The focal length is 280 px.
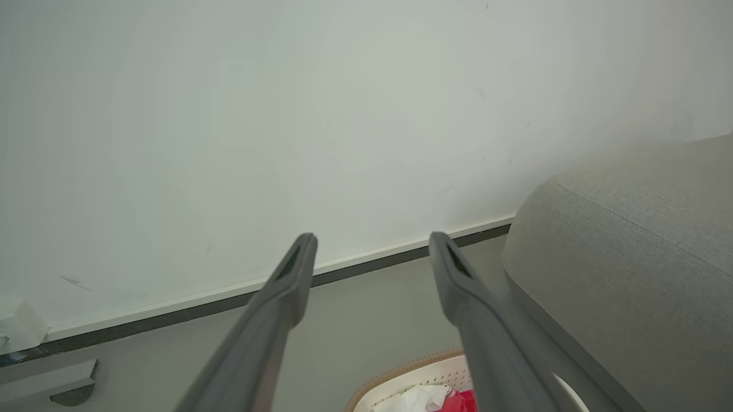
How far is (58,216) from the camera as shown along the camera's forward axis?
18.72 inches

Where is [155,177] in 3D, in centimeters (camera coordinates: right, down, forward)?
(-38.6, -7.4, 50.0)

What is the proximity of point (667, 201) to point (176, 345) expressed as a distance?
958 mm

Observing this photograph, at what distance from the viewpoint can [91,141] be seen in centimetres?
44.1

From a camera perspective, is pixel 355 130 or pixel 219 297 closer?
pixel 355 130

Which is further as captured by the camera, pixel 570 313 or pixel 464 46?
pixel 464 46

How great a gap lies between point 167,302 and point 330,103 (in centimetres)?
57.6

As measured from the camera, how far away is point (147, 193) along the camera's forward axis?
508 mm

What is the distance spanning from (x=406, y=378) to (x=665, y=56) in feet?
3.706

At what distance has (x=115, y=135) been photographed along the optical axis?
1.471ft

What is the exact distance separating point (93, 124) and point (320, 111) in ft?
1.219

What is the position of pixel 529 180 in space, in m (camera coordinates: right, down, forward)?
(0.490, -0.112, 0.832)

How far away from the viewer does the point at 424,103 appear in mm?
600

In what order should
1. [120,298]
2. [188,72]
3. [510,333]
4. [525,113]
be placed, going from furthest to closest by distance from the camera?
[525,113], [120,298], [188,72], [510,333]

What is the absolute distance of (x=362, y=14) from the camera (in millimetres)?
480

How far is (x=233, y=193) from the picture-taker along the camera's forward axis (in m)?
0.562

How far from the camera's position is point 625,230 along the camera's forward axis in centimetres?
39.8

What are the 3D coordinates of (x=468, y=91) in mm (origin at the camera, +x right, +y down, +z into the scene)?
(227, -283, 619)

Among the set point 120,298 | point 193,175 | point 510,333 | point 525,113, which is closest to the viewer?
point 510,333

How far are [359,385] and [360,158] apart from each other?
0.461 metres

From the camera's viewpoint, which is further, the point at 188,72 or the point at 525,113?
the point at 525,113

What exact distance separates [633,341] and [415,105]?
54.7cm

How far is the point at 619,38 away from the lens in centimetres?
67.5
